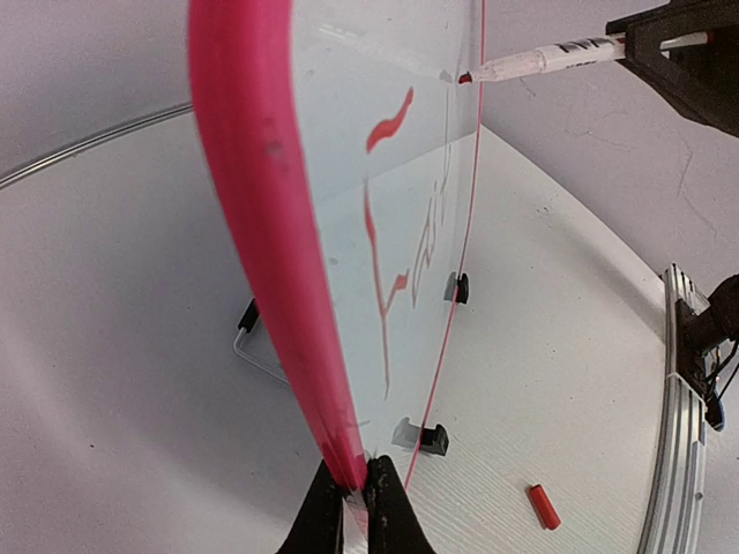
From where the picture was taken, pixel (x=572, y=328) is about 16.3 inches away.
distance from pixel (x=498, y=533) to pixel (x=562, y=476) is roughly 3.6 inches
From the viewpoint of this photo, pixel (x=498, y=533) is 9.4 inches away.
